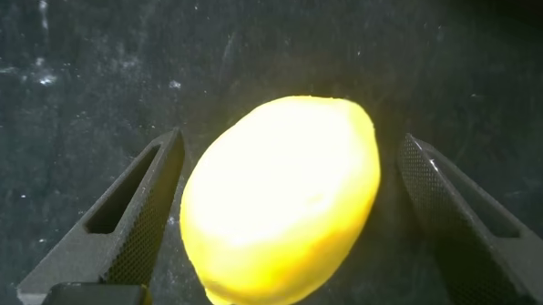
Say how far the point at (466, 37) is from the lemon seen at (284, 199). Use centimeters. 11.8 cm
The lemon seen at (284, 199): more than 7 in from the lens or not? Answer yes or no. no
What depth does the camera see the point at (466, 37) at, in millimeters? 134 mm
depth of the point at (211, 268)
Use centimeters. 8.7 cm
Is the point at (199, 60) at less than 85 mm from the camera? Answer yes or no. no
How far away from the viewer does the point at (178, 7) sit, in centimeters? 13.9 cm
